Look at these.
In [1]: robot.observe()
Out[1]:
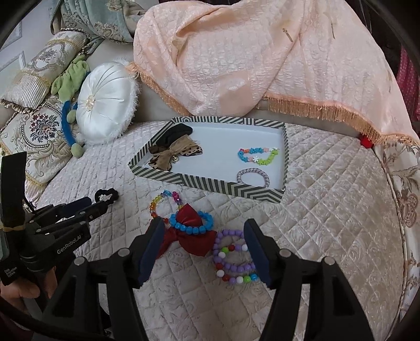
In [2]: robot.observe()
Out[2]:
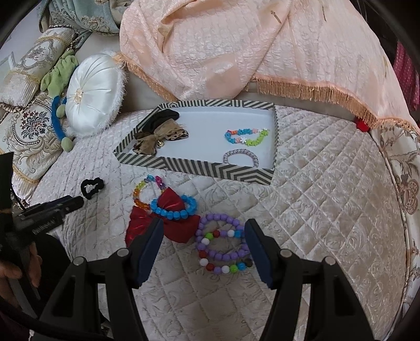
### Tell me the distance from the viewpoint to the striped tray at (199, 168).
10 inches

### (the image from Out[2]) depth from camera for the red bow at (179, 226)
8 inches

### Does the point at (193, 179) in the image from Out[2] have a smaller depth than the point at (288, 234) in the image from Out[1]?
No

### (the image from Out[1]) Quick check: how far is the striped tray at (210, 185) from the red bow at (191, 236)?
4 inches

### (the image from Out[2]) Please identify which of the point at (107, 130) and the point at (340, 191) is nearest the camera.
The point at (340, 191)

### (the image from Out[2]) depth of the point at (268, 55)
12 inches

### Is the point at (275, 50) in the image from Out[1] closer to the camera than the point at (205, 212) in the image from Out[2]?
No

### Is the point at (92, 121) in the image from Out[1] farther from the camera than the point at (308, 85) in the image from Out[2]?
Yes

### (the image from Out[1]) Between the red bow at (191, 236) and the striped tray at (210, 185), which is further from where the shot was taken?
The striped tray

